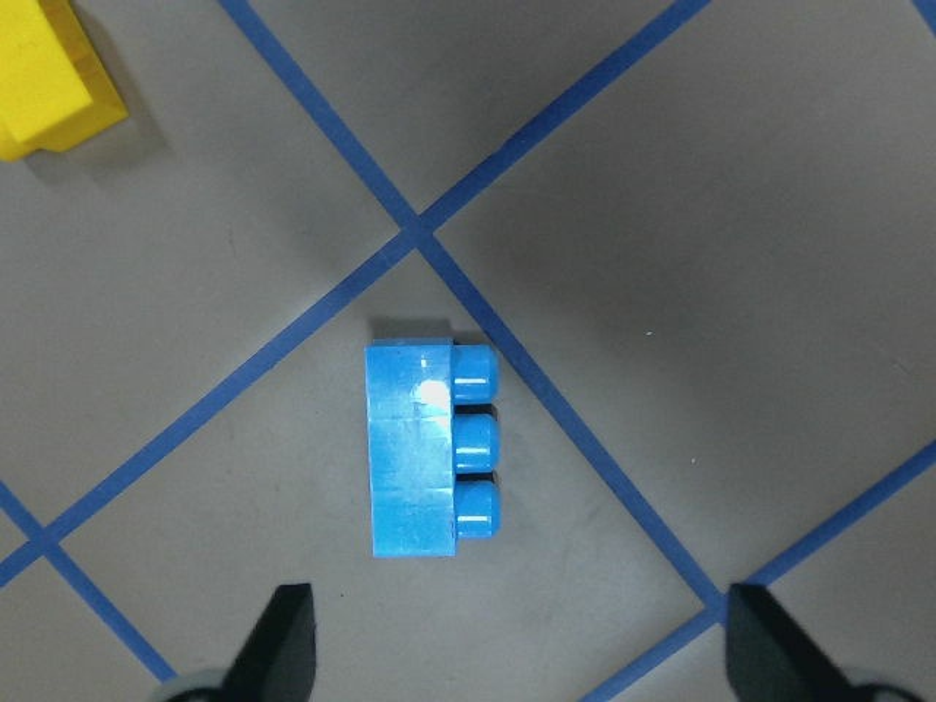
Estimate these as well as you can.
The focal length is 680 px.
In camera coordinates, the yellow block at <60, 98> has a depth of 27.7 cm.
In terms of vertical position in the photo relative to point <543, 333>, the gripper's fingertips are further down.
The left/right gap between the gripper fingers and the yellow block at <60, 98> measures 18.2 cm left.
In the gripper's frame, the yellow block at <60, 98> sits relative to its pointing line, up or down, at 14.8 cm up.
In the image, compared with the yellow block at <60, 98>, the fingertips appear lower.
